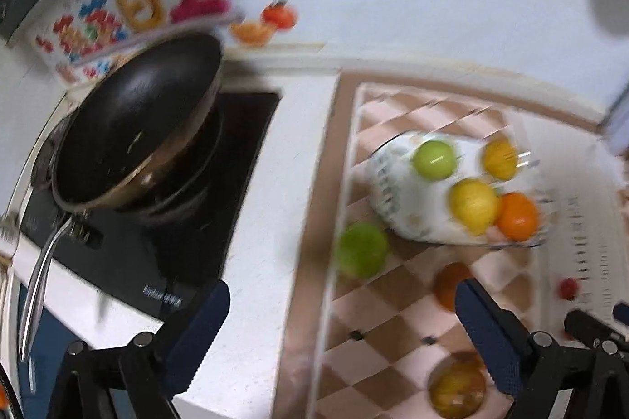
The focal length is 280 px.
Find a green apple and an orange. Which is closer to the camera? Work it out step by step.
Green apple: at (433, 160), depth ≈ 32.2 cm
Orange: at (519, 219), depth ≈ 27.7 cm
Compare the depths: 27.7 < 32.2
Closer: orange
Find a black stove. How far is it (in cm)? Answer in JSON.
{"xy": [153, 264], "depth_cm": 31.7}
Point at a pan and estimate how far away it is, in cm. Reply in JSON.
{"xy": [128, 133], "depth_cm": 35.2}
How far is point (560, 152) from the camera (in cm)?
38.2
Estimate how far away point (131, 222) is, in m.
0.35
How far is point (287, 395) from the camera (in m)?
0.25
